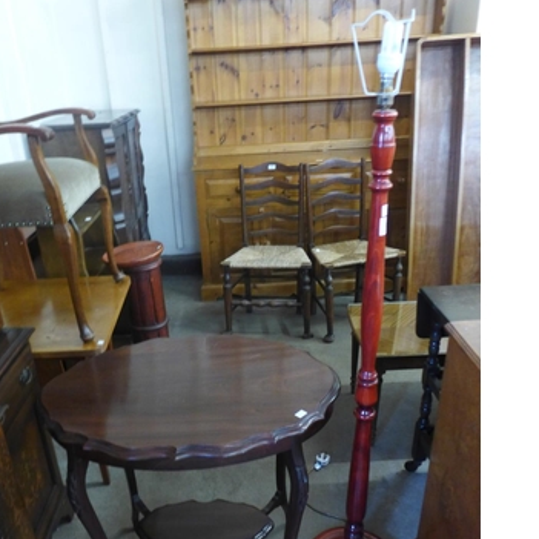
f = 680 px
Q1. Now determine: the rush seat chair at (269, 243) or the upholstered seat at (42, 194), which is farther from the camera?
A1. the rush seat chair

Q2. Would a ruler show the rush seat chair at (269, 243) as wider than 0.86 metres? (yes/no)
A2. no

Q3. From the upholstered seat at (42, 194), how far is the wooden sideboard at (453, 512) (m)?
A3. 1.56 metres

